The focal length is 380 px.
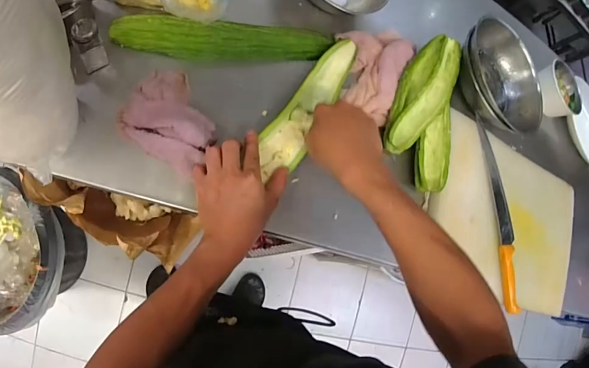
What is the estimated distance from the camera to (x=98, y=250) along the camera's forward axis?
46.32 inches

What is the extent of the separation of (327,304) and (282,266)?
24.2 cm

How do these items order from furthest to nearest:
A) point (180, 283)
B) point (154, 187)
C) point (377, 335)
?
point (377, 335) > point (154, 187) > point (180, 283)

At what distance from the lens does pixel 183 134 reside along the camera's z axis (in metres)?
0.450

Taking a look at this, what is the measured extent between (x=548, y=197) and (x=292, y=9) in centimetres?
62.3

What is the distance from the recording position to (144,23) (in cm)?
46.6

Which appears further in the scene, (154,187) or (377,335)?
(377,335)

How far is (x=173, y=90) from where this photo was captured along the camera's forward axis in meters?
0.470

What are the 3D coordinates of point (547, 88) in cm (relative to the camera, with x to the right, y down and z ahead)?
(64.4, -24.8, 76.3)

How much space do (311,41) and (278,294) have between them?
1027 mm

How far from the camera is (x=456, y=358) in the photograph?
1.032 feet

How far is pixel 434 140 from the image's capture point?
586 mm

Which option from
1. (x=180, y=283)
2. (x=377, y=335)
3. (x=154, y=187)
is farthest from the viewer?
(x=377, y=335)

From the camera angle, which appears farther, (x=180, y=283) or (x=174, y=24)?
(x=174, y=24)

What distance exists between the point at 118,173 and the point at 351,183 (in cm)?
29.5

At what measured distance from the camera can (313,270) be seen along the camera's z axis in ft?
4.606

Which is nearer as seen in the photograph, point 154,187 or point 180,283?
point 180,283

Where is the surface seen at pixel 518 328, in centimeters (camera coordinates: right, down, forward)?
(135.2, 78.0, 179.3)

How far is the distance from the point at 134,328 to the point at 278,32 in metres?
0.446

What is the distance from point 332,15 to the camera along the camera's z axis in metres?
0.610

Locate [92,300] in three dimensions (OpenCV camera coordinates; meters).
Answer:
(-0.697, 0.403, 1.130)

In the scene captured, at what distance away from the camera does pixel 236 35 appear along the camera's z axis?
1.660ft

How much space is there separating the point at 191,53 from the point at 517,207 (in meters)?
0.630
